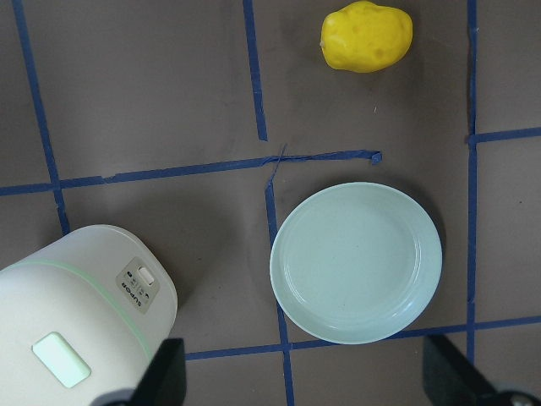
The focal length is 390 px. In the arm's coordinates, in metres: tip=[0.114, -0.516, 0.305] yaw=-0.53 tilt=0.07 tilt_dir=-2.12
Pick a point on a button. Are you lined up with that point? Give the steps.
Button: pixel (145, 274)
Where the gripper would land: (283, 210)
Error right in the image ≈ -0.143 m
Error up in the image ≈ -0.050 m
Image right, in the arm's axes = (cos(yaw), sin(yaw)) = (cos(-0.53), sin(-0.53)) = (0.863, -0.506)
Image up, in the arm's axes = (-sin(yaw), cos(yaw)) = (0.506, 0.863)
Move = error right × image right + error up × image up = -0.143 × (0.863, -0.506) + (-0.050) × (0.506, 0.863) = (-0.149, 0.029) m
New position = tip + move = (0.114, -0.516) + (-0.149, 0.029) = (-0.035, -0.487) m
Distance to move = √((-0.149)² + 0.029²) = 0.152 m
Lined up (within 0.02 m)? 0.152 ≥ 0.02, so no
